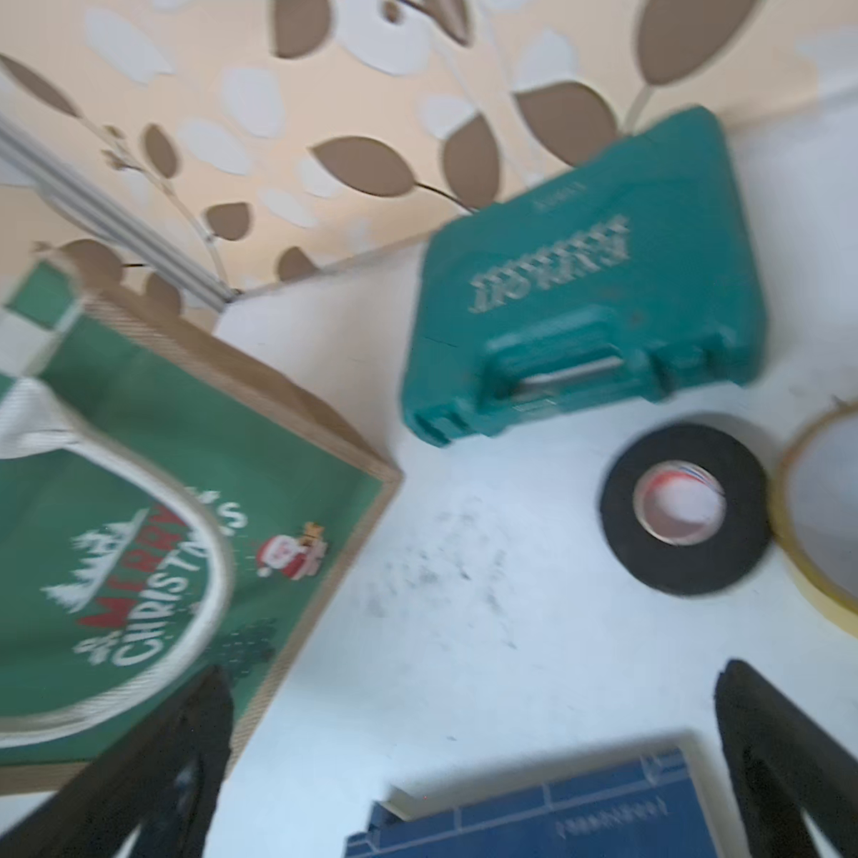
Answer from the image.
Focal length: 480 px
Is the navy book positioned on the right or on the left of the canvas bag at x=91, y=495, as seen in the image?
right
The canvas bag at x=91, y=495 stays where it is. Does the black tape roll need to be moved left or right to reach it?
left
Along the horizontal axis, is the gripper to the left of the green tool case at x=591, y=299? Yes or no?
yes
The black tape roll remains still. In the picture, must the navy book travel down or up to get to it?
up
